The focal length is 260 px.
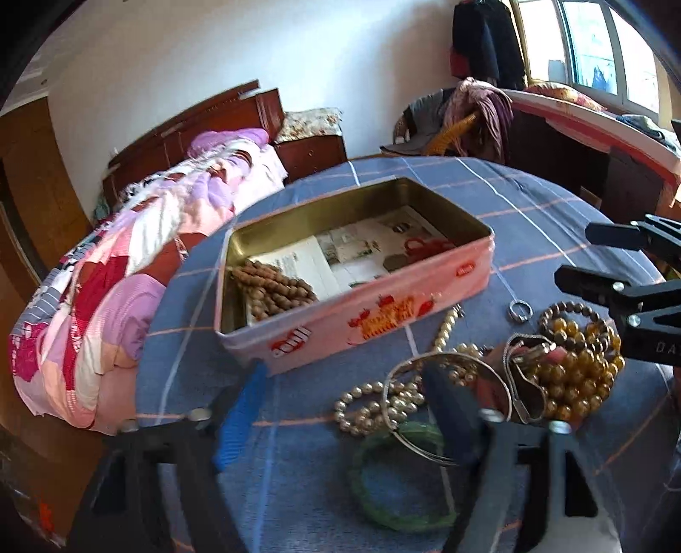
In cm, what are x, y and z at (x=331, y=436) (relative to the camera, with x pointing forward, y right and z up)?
(12.9, -0.7, -7.9)

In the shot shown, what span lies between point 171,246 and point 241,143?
1.253 metres

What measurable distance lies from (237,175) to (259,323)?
116.4cm

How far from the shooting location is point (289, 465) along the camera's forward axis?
0.378ft

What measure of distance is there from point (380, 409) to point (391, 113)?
252.7 cm

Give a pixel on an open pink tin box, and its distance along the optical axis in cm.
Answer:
(375,315), 15.9 cm

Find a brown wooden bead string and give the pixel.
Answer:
(273, 289)

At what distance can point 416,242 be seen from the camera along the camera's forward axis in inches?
9.40

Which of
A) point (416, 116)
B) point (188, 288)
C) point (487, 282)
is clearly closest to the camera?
point (487, 282)

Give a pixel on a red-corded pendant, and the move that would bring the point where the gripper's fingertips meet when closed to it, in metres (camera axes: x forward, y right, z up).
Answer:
(426, 247), offset (0.091, 0.074, 0.075)

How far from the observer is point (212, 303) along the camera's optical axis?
228mm

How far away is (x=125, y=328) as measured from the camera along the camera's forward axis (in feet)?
1.164

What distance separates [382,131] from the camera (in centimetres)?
206.6

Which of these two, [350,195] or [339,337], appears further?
[350,195]

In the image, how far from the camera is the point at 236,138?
1.494 metres

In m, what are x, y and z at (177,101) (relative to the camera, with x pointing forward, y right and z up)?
(1.528, -1.508, 1.740)

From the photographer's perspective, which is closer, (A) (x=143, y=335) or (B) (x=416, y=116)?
(A) (x=143, y=335)

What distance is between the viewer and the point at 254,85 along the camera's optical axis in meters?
1.549

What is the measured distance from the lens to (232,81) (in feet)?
5.069

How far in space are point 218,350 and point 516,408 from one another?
0.666 ft
